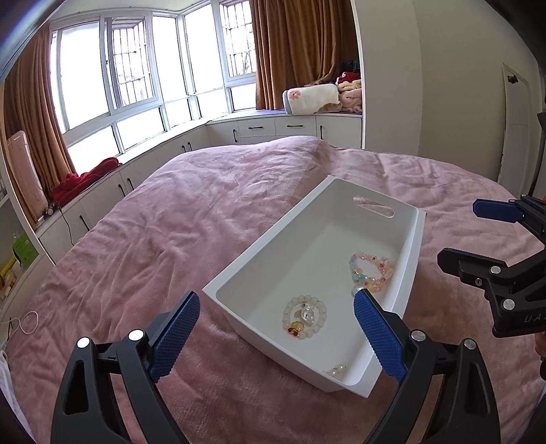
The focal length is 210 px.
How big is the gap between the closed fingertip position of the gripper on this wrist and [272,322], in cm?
16.4

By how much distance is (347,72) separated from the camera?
127.9 cm

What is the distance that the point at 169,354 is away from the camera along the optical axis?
7.1 centimetres

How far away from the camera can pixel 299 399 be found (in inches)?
7.39

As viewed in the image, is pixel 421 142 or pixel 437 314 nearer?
pixel 437 314

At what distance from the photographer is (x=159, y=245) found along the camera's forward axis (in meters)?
0.450

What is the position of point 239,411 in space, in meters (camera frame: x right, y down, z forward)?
(-0.040, 0.200, 0.174)

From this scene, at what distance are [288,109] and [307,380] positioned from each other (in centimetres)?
171.5

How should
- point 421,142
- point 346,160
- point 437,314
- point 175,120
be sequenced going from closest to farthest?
point 437,314 < point 346,160 < point 421,142 < point 175,120

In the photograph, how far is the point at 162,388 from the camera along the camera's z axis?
0.618ft

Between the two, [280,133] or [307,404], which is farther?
[280,133]

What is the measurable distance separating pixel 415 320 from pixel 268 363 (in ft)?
0.725

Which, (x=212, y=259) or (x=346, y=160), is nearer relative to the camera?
(x=212, y=259)

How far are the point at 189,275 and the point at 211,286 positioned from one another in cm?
17.0

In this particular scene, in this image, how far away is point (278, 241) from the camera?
26.2 centimetres

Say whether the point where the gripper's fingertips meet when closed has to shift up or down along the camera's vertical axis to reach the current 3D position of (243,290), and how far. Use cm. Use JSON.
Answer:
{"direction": "down", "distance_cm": 2.9}

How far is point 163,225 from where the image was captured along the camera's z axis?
51.1 centimetres

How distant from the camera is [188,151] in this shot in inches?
65.37

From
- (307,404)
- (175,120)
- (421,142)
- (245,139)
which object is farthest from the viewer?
(175,120)

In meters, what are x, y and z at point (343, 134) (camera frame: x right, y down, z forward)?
(0.538, -0.804, 1.458)

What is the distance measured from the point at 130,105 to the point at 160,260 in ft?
6.776

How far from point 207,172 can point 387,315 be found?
766 mm

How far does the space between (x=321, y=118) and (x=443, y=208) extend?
1317 millimetres

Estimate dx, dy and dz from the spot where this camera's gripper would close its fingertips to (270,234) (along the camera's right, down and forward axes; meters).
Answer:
(-0.006, -0.037, 0.123)

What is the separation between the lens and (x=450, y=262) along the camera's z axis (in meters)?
0.102

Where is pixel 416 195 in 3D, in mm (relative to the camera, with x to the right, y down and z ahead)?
(404, -116, 492)

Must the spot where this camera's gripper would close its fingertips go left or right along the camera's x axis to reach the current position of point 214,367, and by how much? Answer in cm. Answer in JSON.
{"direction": "left", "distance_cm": 7.4}
